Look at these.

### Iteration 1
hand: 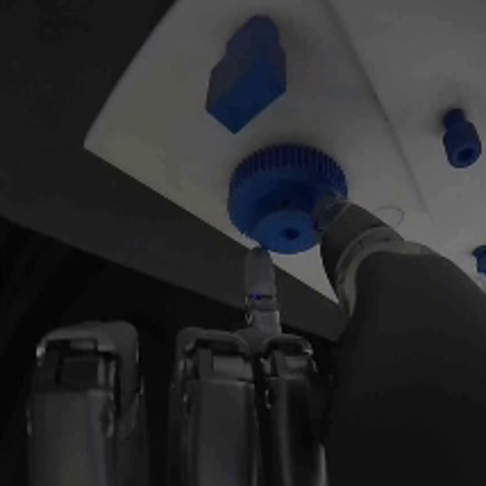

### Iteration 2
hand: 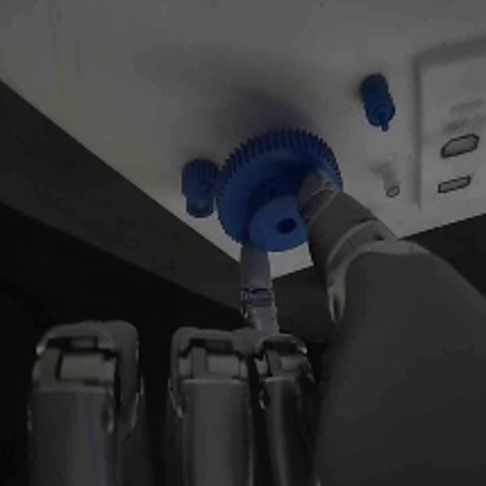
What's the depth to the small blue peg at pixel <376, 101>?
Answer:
12.5 cm
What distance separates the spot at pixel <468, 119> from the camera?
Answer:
13.0 cm
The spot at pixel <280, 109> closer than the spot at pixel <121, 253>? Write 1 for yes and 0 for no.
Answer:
1
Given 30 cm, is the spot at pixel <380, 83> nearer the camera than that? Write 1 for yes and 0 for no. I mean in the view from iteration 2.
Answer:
1
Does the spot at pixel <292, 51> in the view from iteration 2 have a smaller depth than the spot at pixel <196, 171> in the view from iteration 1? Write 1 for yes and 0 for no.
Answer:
1
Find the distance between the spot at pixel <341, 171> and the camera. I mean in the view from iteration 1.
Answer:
13.9 cm
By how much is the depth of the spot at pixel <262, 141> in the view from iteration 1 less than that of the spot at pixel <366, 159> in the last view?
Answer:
4.3 cm
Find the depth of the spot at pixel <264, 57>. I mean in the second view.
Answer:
12.3 cm
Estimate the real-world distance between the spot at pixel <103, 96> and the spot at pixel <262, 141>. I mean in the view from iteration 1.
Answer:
7.0 cm
